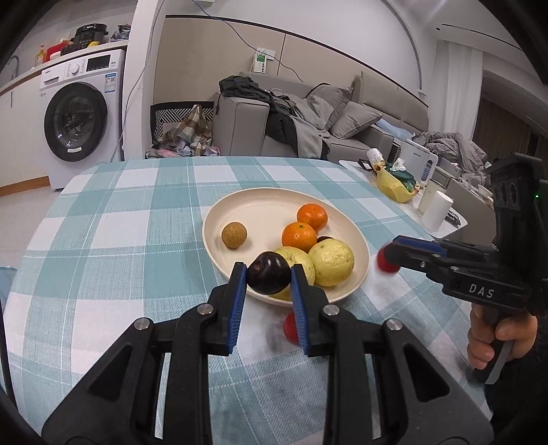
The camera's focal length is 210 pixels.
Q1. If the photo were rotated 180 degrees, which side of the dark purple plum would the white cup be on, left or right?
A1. left

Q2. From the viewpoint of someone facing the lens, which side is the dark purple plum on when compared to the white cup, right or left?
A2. right

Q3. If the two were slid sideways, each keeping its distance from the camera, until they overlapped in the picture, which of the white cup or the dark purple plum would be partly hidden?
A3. the white cup

